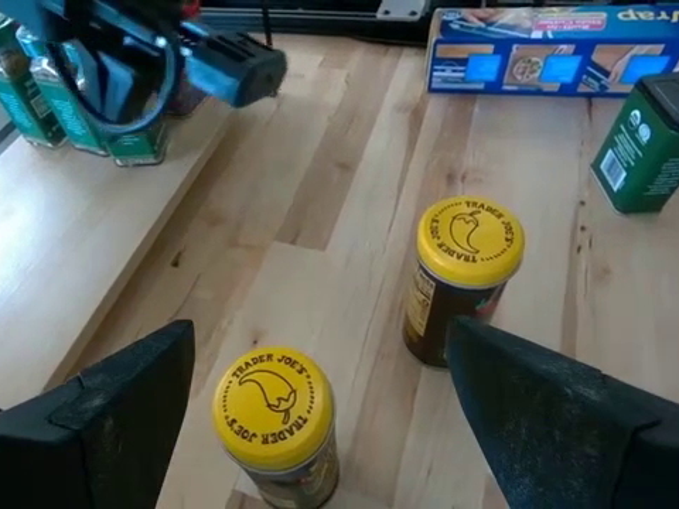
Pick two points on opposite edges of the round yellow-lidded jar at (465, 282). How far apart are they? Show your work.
Real size ≈ 4.2 cm
Edge pixels: (413, 274), (502, 288)
Size in pixels = √((502 − 413)² + (288 − 274)²) = 90 px
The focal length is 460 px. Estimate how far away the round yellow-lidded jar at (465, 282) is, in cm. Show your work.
Depth = focal length × real size ÷ size in pixels = 460 × 4.2 ÷ 90 = 21.5 cm
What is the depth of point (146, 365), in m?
0.079
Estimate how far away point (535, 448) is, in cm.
7.5
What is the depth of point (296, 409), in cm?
17.5
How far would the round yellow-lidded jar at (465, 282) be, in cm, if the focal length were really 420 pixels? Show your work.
Depth = focal length × real size ÷ size in pixels = 420 × 4.2 ÷ 90 = 19.6 cm
